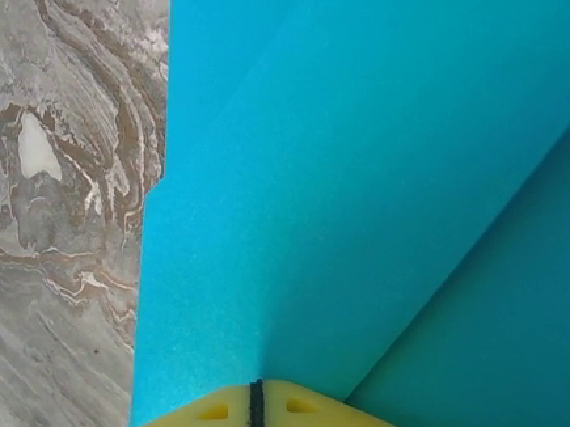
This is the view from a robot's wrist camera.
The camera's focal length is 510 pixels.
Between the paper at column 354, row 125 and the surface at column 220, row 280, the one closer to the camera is the paper at column 354, row 125.
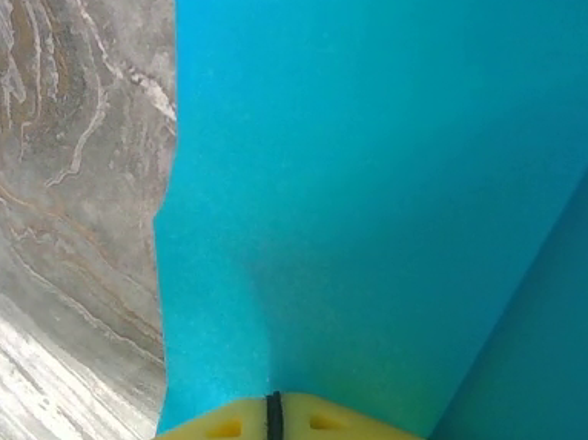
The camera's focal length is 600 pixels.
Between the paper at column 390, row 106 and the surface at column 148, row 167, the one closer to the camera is the paper at column 390, row 106.
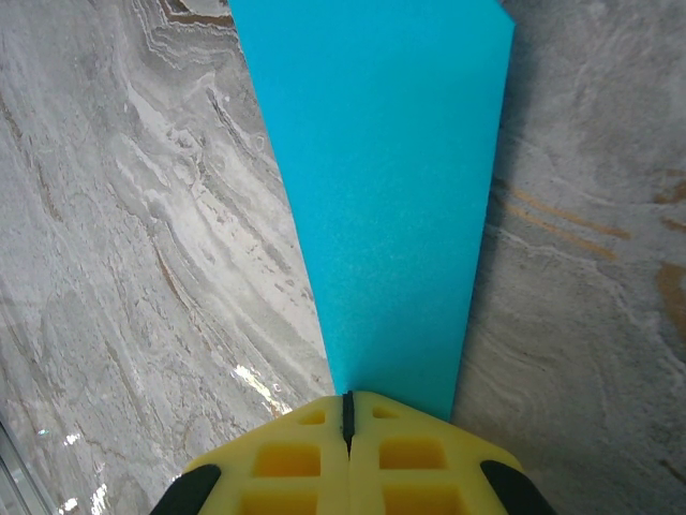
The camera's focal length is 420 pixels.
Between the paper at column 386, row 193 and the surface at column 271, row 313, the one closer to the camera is the paper at column 386, row 193.
